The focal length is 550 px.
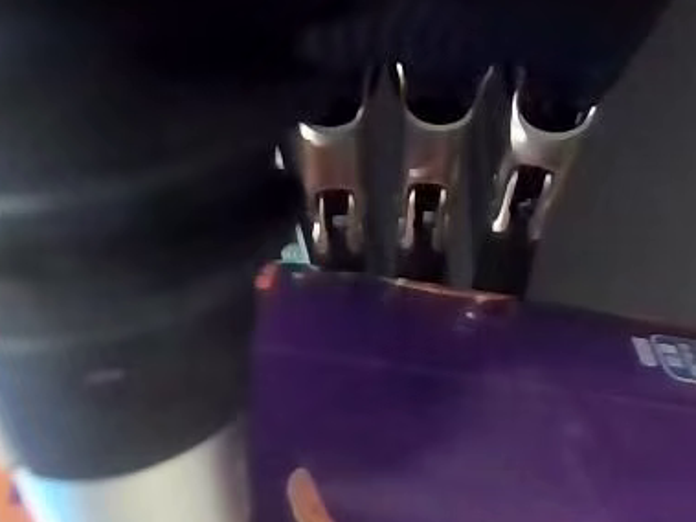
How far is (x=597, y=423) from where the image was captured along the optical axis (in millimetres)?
88

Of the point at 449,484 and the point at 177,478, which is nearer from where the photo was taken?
the point at 177,478

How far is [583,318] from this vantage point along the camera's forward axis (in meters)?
0.107

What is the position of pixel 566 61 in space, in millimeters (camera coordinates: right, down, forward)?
(35, -31, 93)

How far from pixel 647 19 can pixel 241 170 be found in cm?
6.8

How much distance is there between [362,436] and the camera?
0.085 metres

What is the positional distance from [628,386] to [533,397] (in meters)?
0.017

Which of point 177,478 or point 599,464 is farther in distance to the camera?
point 599,464

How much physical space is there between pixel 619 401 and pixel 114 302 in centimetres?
8.0

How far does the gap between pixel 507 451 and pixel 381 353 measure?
1.00 inches

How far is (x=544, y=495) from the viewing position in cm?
8.2

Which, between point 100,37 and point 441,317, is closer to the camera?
point 100,37

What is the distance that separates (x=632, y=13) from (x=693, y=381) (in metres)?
0.060

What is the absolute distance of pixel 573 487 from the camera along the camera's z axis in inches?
3.27

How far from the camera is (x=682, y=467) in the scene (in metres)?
0.085

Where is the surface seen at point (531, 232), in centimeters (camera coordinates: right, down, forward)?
(4.1, -0.6, 12.7)

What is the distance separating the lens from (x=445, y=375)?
0.091 meters

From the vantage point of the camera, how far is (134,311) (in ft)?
0.165

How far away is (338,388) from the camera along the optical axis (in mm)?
88

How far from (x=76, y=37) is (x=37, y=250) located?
0.017 metres

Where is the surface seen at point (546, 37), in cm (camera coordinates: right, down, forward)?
(3.0, -3.3, 8.8)
